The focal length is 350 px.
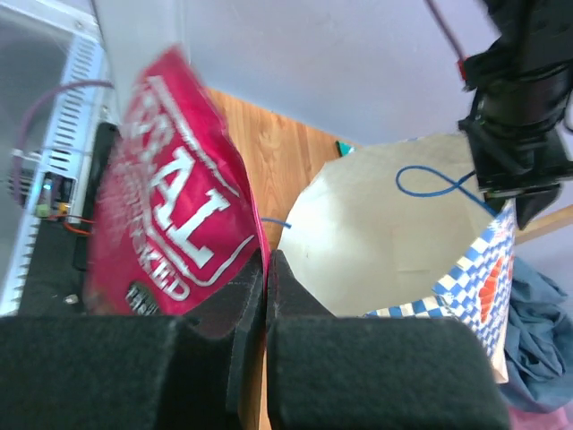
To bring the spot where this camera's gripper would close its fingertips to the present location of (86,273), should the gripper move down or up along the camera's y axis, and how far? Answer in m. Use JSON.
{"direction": "down", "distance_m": 0.043}

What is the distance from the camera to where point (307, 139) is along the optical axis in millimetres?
687

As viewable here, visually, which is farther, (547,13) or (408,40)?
(408,40)

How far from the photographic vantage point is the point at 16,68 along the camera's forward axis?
1.393 feet

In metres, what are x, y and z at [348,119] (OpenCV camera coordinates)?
(0.148, -0.213, 0.796)

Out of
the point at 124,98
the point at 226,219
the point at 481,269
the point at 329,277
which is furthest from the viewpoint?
the point at 329,277

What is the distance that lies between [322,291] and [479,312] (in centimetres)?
21.6

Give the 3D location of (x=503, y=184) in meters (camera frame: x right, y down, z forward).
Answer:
(0.210, -0.027, 0.329)

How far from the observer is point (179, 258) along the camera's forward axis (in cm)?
15.2

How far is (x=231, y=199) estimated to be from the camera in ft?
0.483

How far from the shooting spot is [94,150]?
0.419 m

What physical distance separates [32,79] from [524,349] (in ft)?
2.802

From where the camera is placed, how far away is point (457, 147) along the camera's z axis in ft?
1.653

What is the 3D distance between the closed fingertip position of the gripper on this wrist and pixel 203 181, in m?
0.044

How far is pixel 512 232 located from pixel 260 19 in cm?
48.3

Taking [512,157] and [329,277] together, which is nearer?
[512,157]

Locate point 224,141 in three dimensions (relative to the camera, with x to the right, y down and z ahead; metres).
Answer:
(-0.026, -0.031, 0.149)

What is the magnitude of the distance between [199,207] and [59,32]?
1.635 ft

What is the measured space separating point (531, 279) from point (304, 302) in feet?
2.214

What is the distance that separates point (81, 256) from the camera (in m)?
0.360

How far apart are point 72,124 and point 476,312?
1.664ft

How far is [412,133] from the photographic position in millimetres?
867

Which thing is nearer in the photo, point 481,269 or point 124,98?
point 124,98

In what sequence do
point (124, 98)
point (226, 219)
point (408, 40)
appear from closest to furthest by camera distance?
point (226, 219), point (124, 98), point (408, 40)

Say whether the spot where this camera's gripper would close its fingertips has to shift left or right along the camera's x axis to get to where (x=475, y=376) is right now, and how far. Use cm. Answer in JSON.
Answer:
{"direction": "right", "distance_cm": 2.3}

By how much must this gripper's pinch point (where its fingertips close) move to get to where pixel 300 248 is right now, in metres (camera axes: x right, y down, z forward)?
(0.031, 0.034, 0.373)

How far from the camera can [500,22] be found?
217 mm
